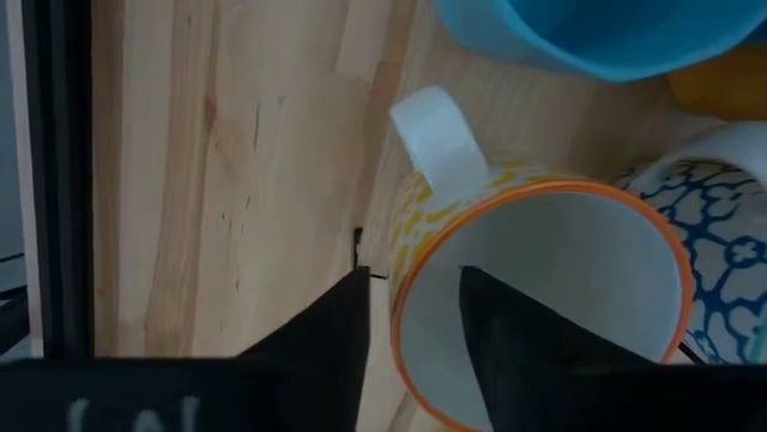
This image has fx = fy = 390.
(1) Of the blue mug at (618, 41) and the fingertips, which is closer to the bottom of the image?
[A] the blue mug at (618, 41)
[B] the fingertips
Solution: [B]
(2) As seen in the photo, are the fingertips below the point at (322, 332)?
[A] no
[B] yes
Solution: [A]
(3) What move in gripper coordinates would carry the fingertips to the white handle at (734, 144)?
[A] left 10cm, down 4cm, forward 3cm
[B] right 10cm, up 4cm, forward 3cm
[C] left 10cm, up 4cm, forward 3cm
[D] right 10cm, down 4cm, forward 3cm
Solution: [B]
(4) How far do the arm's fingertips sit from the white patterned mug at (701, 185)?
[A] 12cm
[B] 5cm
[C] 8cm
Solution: [A]
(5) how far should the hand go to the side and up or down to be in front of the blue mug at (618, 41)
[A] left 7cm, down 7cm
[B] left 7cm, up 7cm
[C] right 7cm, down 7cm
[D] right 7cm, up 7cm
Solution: [D]
